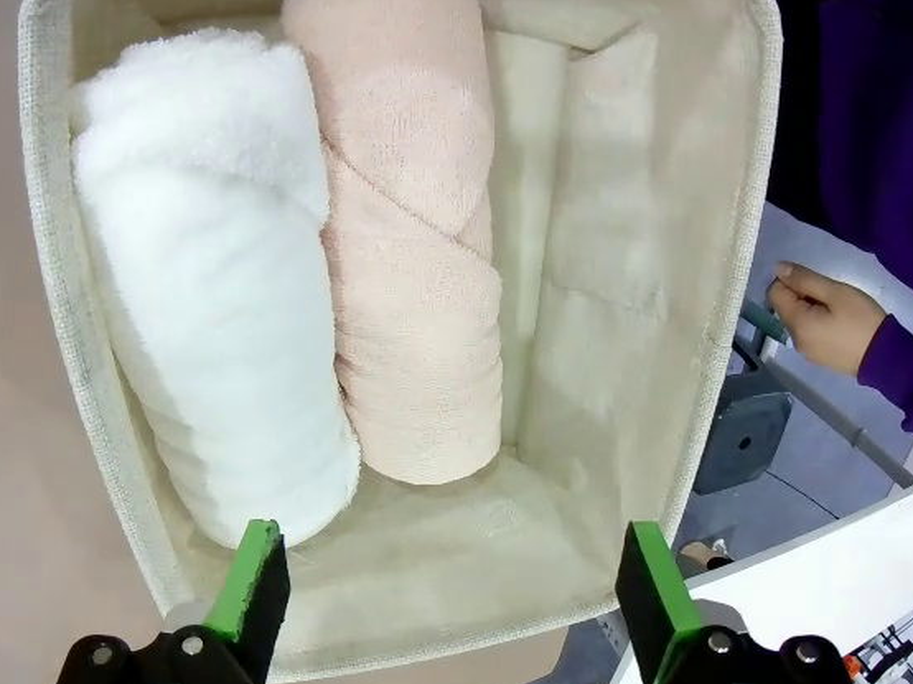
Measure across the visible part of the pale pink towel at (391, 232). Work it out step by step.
Actual span ~ 6.2 cm
Edge pixels: (325, 243), (489, 217)
Span in the image = sqrt((489 - 325)**2 + (243 - 217)**2) = 166 px
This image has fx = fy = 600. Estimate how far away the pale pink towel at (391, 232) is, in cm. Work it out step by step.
Depth = focal length * actual span / span in the image = 600 * 6.2 / 166 = 22.4 cm
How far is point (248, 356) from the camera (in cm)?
19.1
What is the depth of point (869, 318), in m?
0.42
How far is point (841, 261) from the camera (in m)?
1.50
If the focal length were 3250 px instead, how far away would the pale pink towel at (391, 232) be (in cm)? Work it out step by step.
Depth = focal length * actual span / span in the image = 3250 * 6.2 / 166 = 121.4 cm
